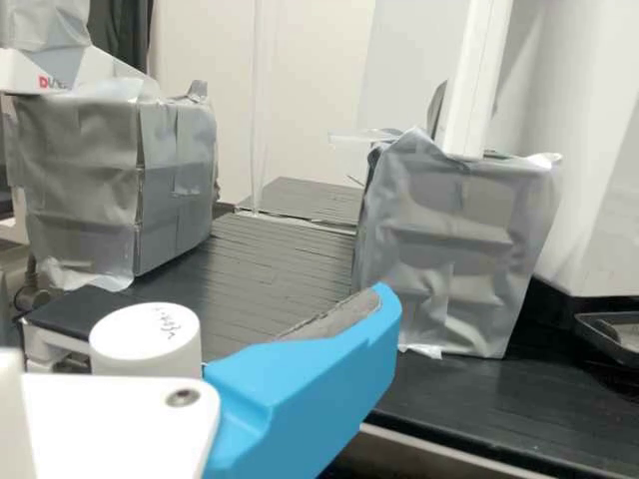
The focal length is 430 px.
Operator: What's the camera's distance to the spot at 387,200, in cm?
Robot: About 22.7 cm.
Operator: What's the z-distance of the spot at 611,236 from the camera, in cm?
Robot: The camera is 23.9 cm from the spot at 611,236.
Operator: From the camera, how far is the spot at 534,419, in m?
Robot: 0.205 m, roughly.
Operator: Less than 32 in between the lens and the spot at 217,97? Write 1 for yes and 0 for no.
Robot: 0
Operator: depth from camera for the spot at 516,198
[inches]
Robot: The spot at 516,198 sits about 8.8 in away.
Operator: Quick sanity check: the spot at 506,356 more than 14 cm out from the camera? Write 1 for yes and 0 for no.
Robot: 1
